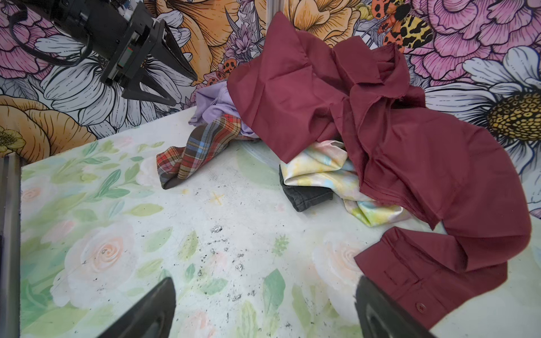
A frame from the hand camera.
How should I move — left/right, up/down — so the gripper aims at the lavender cloth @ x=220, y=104?
=> left 8.3 cm, up 4.2 cm
What forward distance along the tool axis separates the fingertips from the lavender cloth?
=> 33.1 cm
